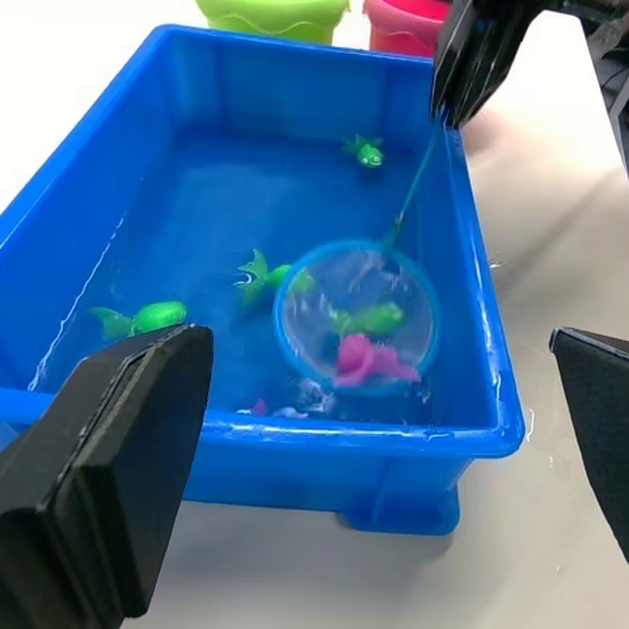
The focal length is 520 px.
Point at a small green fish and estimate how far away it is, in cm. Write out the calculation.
Pixel: (379, 320)
Edge pixels: (333, 327), (403, 316)
Size in pixels = √((403 − 333)² + (327 − 316)²) = 71 px
Physical size ≈ 3.4 cm
Depth = focal length × physical size / size in pixels = 520 × 3.4 / 71 = 24.9 cm
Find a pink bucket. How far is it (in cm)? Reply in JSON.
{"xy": [405, 25], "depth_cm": 34.6}
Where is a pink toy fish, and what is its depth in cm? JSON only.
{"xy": [362, 359], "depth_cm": 23.2}
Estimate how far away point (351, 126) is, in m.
0.350
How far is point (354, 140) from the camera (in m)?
0.357
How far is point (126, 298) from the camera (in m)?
0.254
